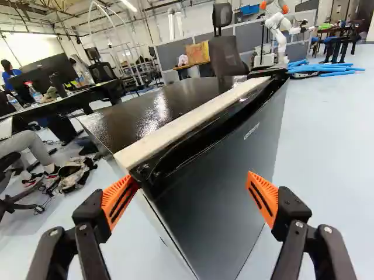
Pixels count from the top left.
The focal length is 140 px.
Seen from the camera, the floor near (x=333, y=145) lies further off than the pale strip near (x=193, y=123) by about 97.4 centimeters.
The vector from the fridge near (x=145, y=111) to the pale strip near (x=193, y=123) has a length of 16.1 centimeters.
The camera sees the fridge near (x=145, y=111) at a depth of 32.4 centimeters.
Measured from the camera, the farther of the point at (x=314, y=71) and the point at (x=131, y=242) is the point at (x=314, y=71).
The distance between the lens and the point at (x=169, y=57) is 324.1 centimeters.
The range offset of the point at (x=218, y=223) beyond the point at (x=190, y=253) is 4.2 centimeters.
